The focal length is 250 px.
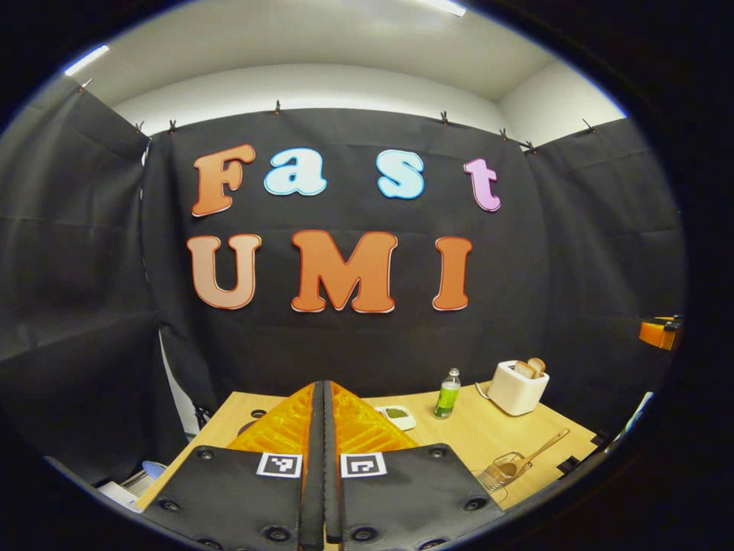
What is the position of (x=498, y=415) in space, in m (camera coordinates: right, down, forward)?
(0.480, 0.523, 0.612)

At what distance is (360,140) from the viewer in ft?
2.746

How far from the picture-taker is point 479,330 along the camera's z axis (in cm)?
92.6

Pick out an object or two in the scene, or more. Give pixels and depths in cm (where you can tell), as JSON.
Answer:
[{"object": "bottle", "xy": [446, 395], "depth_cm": 64.2}, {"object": "small white dish", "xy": [396, 415], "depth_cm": 68.3}, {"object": "holder", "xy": [495, 474]}, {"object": "wooden table", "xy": [479, 436], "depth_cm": 51.9}]

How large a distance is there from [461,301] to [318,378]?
644 mm

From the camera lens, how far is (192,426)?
800 mm

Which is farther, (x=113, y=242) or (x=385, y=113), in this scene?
(x=385, y=113)

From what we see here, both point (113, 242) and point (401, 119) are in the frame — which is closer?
point (113, 242)

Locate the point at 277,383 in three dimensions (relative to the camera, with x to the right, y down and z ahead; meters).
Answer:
(-0.333, 0.489, 0.828)

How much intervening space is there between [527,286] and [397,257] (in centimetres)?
66.0

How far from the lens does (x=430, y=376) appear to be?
90.3 centimetres

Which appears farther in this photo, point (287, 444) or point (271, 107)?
point (271, 107)

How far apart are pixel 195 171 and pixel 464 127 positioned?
124.0 centimetres

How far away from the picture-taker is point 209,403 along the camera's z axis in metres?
0.862

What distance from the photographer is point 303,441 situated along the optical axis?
7.8 centimetres

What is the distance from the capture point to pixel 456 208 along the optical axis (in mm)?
895

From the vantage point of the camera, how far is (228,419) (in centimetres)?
57.0

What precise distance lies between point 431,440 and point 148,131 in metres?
1.847
